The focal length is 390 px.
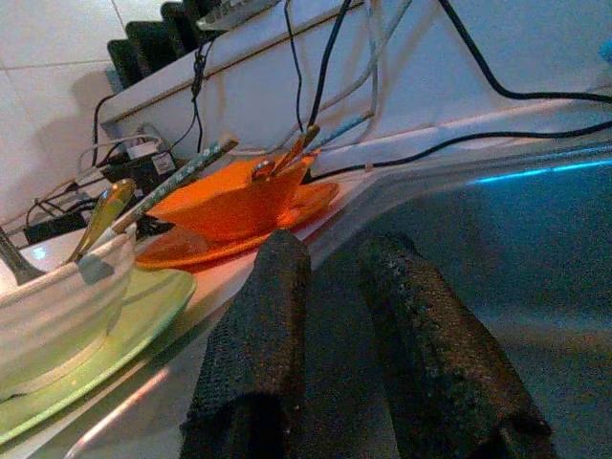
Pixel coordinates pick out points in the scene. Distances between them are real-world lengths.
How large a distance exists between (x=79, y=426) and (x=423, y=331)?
19.3 cm

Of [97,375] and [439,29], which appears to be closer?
[97,375]

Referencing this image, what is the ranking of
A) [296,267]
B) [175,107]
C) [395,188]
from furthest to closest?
[175,107]
[395,188]
[296,267]

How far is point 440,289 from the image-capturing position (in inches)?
2.88

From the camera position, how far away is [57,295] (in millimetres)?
194

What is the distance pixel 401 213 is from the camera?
36.6 centimetres

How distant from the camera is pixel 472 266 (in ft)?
1.214

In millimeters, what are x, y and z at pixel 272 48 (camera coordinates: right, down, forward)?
(-45, -242, 521)

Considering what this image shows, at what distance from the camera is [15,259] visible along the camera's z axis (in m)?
0.273

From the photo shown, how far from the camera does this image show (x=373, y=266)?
0.091m

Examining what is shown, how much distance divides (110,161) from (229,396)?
728 millimetres

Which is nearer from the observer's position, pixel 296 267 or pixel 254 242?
pixel 296 267

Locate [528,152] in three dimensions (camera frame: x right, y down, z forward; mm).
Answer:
(209, -69, 356)

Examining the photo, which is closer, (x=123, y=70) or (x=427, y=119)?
(x=427, y=119)

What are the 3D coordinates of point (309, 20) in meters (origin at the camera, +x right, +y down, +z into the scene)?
(0.006, -0.249, 0.463)

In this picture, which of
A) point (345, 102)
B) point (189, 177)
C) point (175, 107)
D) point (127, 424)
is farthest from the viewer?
point (175, 107)

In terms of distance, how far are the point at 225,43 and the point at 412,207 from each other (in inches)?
14.59

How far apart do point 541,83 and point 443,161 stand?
0.377 feet

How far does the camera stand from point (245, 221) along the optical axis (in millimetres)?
364

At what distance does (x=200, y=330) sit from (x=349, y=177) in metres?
0.303

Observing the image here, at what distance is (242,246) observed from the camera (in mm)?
346

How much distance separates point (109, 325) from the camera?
248mm

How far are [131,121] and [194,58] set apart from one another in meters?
0.281
